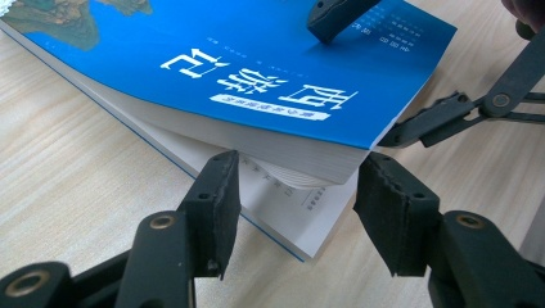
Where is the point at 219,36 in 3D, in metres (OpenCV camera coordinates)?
(-0.031, -0.067, 0.158)

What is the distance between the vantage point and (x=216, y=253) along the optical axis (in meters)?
0.072

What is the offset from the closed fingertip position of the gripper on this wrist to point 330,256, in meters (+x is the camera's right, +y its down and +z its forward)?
(0.020, 0.044, 0.028)

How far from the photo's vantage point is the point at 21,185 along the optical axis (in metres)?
0.144

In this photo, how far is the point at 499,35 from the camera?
8.78 inches

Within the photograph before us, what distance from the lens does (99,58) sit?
0.123 m

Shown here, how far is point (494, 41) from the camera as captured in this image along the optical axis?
220 millimetres

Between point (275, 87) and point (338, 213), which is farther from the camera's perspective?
point (338, 213)

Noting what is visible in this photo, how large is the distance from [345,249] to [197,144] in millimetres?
97

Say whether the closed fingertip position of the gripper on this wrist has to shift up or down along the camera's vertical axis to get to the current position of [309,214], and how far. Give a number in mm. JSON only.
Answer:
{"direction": "down", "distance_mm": 25}

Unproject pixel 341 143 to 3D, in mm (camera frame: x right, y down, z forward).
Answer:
(19, -3, 77)

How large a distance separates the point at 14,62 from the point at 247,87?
0.556 ft

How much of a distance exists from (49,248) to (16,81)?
0.357ft

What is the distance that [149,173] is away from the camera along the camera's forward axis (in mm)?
152

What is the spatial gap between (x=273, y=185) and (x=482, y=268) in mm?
111

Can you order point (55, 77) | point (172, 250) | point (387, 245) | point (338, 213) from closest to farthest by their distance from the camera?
1. point (172, 250)
2. point (387, 245)
3. point (338, 213)
4. point (55, 77)

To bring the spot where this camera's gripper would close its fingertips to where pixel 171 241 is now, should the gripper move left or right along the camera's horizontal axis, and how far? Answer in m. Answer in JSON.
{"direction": "left", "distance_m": 0.031}

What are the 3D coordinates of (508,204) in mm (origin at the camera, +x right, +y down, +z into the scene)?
(136, 29, 160)

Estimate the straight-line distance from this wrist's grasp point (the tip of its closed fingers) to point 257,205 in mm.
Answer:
45

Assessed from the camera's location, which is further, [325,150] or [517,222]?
[517,222]

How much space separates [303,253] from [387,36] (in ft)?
0.441

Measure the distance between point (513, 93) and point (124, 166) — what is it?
0.183 meters

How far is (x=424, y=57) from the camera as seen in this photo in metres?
0.155

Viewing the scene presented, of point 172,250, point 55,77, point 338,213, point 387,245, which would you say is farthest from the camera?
point 55,77

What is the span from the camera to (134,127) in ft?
0.518

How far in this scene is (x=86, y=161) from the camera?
0.500 ft
